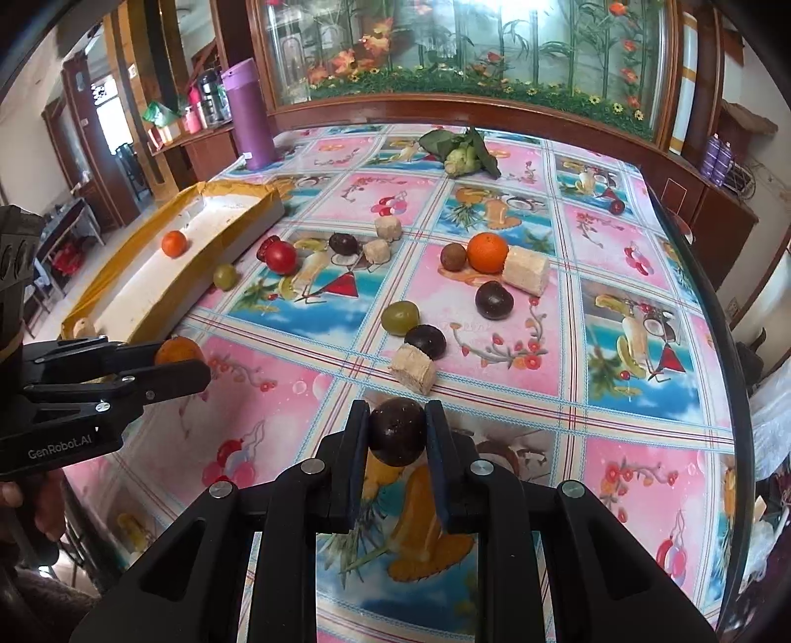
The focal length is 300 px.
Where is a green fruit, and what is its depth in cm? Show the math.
Position in the image: (402, 315)
Endpoints: (385, 330), (415, 304)
Size in the image = √((415 − 385)² + (330 − 304)²) = 40 px
Actual size ≈ 2.6 cm
Depth = focal length × actual size / size in the image = 300 × 2.6 / 40 = 19.5 cm
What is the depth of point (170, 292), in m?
0.214
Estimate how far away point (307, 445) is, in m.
0.165
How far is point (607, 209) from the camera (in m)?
0.313
